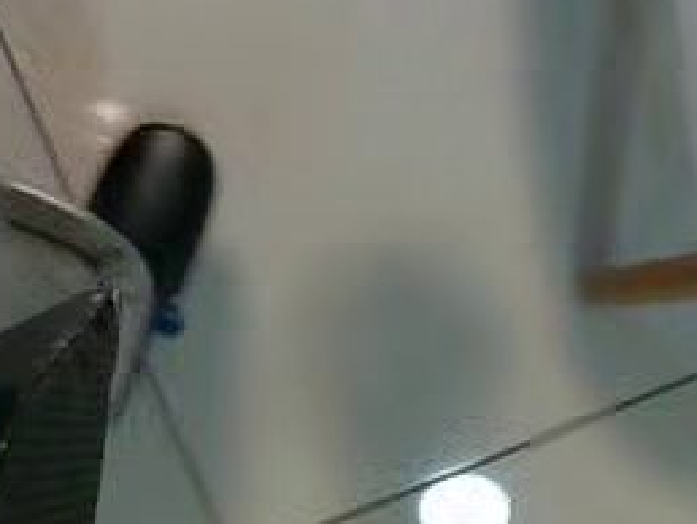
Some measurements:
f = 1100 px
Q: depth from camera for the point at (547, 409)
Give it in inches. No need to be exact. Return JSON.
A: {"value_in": 27}
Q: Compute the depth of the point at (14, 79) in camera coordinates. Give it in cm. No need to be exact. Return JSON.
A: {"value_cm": 66}
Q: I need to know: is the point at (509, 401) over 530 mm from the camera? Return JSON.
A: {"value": true}
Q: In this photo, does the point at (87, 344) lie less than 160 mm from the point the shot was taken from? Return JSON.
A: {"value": true}
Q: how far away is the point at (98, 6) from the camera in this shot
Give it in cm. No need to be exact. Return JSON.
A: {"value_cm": 64}
